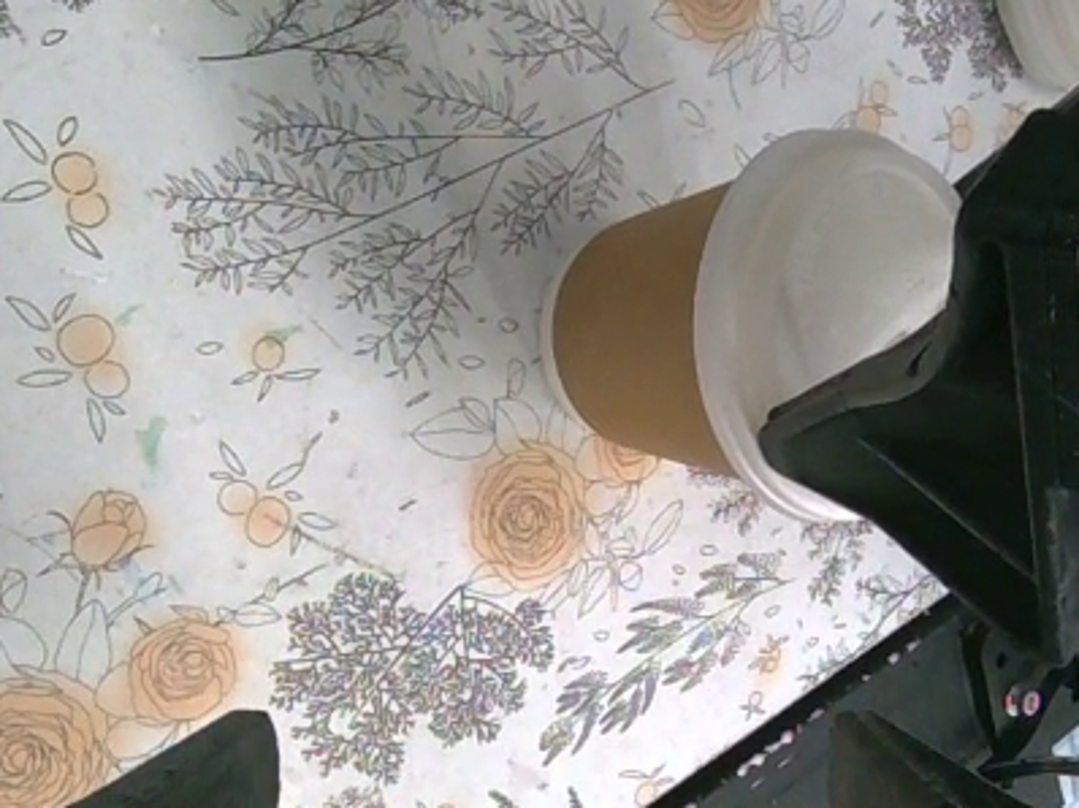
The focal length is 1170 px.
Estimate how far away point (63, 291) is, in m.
0.26
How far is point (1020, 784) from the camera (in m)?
0.49
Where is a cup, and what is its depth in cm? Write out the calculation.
Pixel: (749, 288)
Endpoints: (676, 459), (818, 131)
Size in pixels = sqrt((818 - 676)^2 + (459 - 131)^2) = 357 px
Actual size: about 8.1 cm
Distance = focal length * actual size / size in pixels = 1170 * 8.1 / 357 = 26.5 cm
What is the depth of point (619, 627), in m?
0.36
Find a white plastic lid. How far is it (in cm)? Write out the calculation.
Pixel: (828, 248)
Endpoints: (740, 476), (879, 140)
Size in pixels = sqrt((879 - 740)^2 + (476 - 140)^2) = 364 px
Actual size: about 8.0 cm
Distance = focal length * actual size / size in pixels = 1170 * 8.0 / 364 = 25.7 cm
